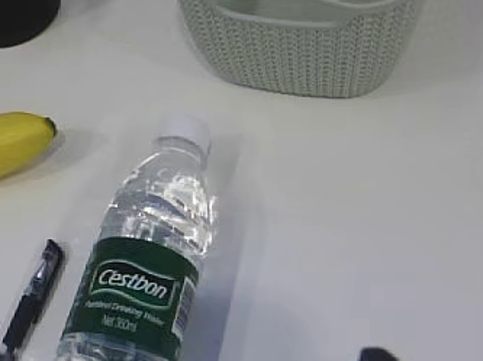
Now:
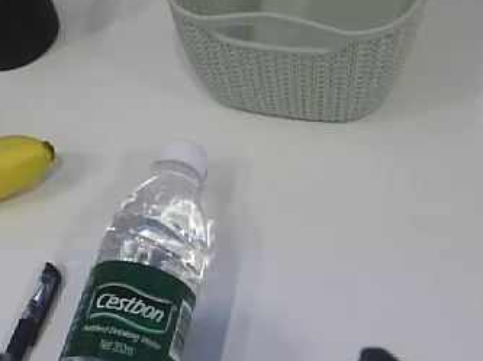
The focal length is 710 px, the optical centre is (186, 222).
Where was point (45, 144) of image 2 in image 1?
[47, 120]
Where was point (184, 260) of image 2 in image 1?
[187, 236]
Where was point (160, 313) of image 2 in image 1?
[162, 290]
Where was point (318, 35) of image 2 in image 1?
[323, 8]
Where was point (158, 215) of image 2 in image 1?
[161, 191]
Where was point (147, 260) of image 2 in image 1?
[149, 236]
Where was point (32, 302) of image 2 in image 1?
[35, 279]
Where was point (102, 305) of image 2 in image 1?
[104, 281]
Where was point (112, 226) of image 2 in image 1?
[114, 203]
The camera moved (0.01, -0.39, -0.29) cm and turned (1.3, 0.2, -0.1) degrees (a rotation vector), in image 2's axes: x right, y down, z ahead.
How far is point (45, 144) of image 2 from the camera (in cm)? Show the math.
Same point in image 1: (47, 120)
Lens distortion: small
With the camera's turn undone = (47, 120) rotated by (-1.3, -0.2, 0.1) degrees = (45, 136)
Parallax in y = 136 − 144 = -8 px, too small to triangulate
Depth ≈ 44.6 cm
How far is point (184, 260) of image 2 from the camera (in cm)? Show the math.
Same point in image 1: (187, 236)
Lens distortion: small
With the camera's turn undone = (187, 236) rotated by (-1.3, -0.2, 0.1) degrees = (184, 252)
Parallax in y = 252 − 260 = -8 px, too small to triangulate
Depth ≈ 37.7 cm
